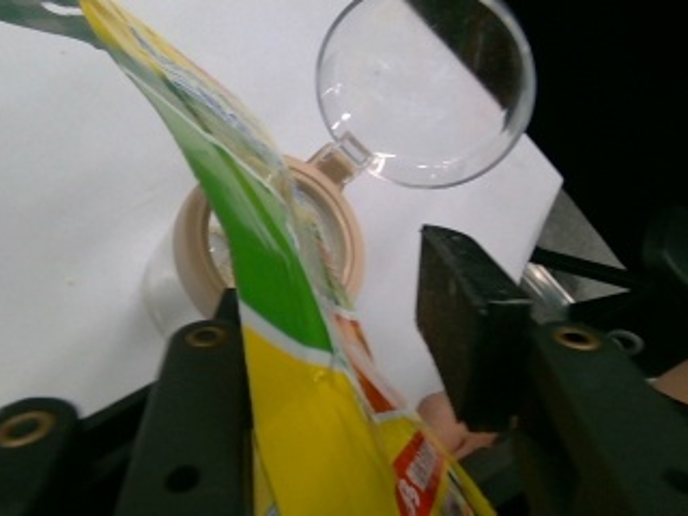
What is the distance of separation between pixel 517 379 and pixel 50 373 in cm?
21.1

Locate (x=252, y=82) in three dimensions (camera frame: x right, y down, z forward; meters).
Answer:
(-0.063, -0.120, 0.316)

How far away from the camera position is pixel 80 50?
0.852 feet

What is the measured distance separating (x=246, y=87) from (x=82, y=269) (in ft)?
0.534

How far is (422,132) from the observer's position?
0.191m

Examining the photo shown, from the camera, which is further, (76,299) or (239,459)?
(76,299)

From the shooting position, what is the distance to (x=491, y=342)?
0.080m

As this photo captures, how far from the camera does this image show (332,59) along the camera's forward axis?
176 millimetres

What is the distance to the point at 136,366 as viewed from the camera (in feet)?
0.750

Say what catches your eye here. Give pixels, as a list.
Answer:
- glossy yellow-and-green foil snack bag [289,355]

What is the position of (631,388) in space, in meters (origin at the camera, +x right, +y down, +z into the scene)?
(0.039, 0.018, 0.066)

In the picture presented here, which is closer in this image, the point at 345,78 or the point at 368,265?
the point at 345,78

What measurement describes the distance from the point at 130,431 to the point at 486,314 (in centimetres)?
5.9

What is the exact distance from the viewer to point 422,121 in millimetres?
189

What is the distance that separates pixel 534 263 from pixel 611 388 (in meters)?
1.495

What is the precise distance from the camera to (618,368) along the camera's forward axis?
7.0 cm

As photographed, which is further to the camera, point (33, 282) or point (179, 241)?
point (33, 282)

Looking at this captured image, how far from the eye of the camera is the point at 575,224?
5.221 ft
